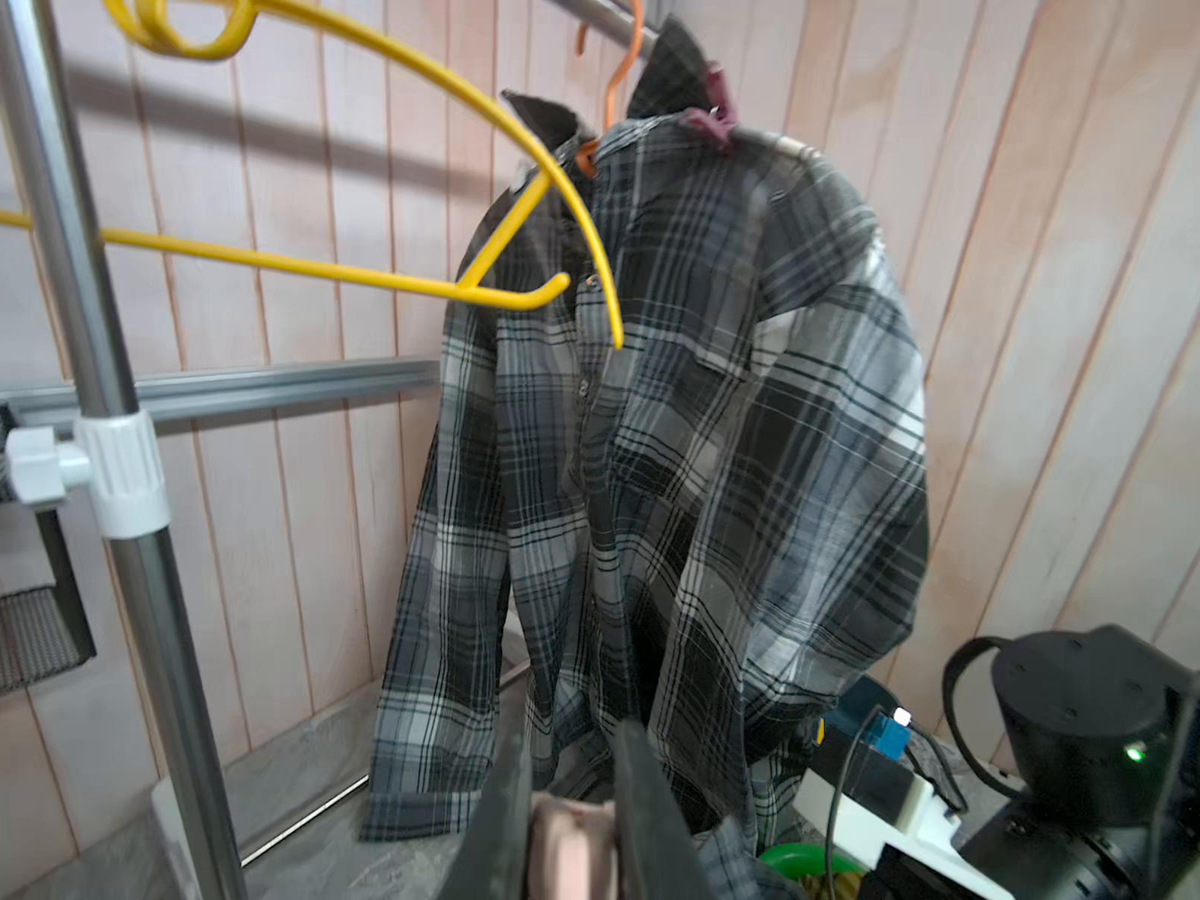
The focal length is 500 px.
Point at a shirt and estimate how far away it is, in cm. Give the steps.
Position in the image: (683, 485)
Edge pixels: (440, 415), (925, 499)
Size in pixels = sqrt((925 - 440)^2 + (499 - 415)^2) = 492 px
Physical size ≈ 38.9 cm
Distance from the camera = focal length * physical size / size in pixels = 500 * 38.9 / 492 = 39.5 cm
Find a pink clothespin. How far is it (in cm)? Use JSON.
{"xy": [713, 123], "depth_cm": 28.9}
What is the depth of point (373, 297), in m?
0.527
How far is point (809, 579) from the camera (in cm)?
30.4
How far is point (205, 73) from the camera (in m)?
0.384
